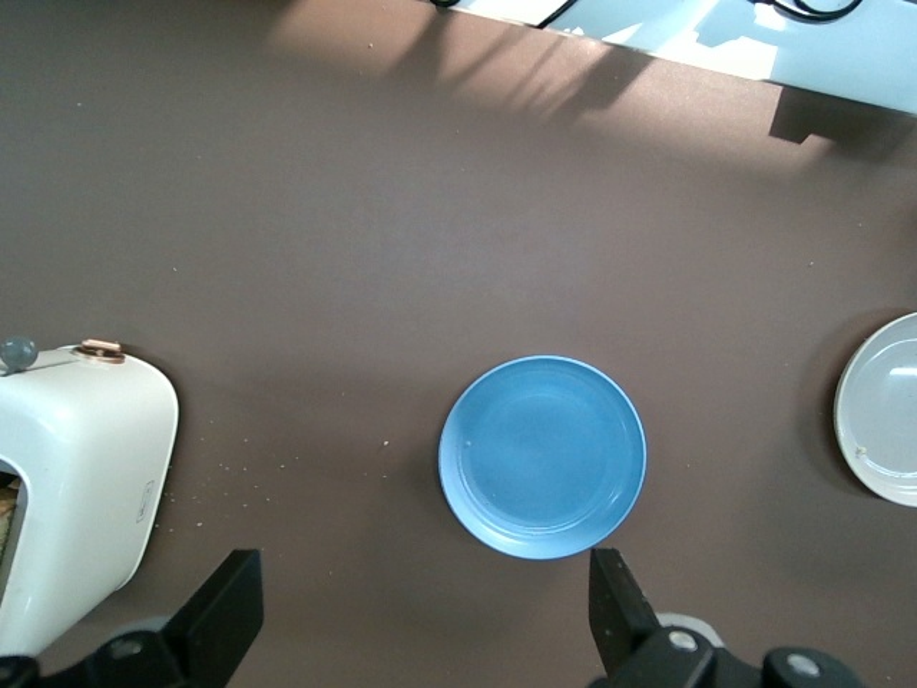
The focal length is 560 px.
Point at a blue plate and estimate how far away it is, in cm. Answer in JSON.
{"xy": [542, 445], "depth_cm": 54.8}
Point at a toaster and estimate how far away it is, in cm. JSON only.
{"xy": [90, 412], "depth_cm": 39.4}
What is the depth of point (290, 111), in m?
0.516
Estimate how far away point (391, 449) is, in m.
0.545
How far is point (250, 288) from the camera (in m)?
0.525
